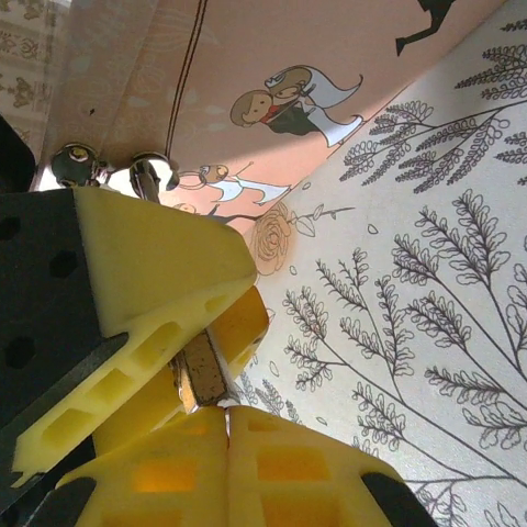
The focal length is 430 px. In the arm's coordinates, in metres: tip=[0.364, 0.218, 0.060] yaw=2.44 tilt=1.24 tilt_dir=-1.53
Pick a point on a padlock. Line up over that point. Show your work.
Padlock: pixel (202, 376)
Where the gripper would land: (227, 426)
Error right in the picture ≈ 0.004 m
Error up in the picture ≈ 0.010 m
Picture right, in the arm's axes = (cos(yaw), sin(yaw)) = (cos(2.44), sin(2.44)) = (-0.764, 0.645)
Picture up, in the arm's axes = (-sin(yaw), cos(yaw)) = (-0.645, -0.764)
Move = error right × picture right + error up × picture up = 0.004 × (-0.764, 0.645) + 0.010 × (-0.645, -0.764) = (-0.010, -0.005) m
Target = tip + move = (0.364, 0.218) + (-0.010, -0.005) = (0.354, 0.213) m
Distance to move = √((-0.010)² + (-0.005)²) = 0.011 m
Lined up before the move (within 0.02 m)? 0.011 < 0.02, so yes
